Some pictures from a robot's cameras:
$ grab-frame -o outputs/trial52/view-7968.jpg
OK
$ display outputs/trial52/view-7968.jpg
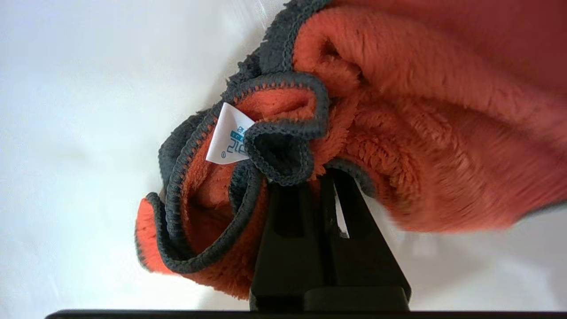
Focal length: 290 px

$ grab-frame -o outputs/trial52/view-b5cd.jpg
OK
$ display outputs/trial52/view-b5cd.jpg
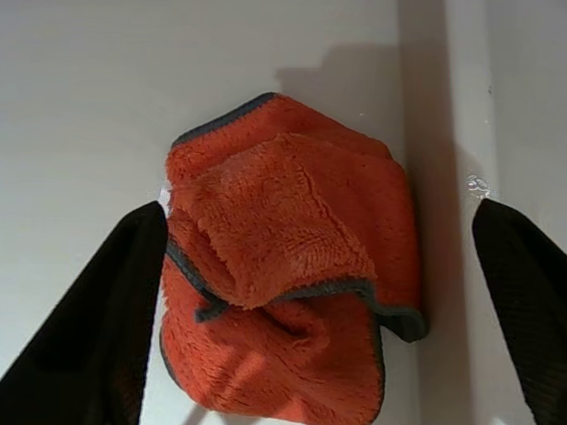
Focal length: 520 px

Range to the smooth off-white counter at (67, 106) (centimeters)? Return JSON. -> {"estimate_cm": 24.6}
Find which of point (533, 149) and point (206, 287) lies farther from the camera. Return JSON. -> {"estimate": "point (533, 149)"}
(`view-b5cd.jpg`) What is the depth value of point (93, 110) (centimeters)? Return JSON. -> {"estimate_cm": 24.7}
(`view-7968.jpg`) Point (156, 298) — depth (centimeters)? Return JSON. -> {"estimate_cm": 16.5}
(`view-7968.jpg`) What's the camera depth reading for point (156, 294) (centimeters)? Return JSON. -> {"estimate_cm": 16.4}
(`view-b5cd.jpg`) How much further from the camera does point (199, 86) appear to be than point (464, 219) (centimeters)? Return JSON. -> {"estimate_cm": 6.6}
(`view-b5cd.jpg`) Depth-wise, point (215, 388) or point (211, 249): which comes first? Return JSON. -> {"estimate": "point (211, 249)"}
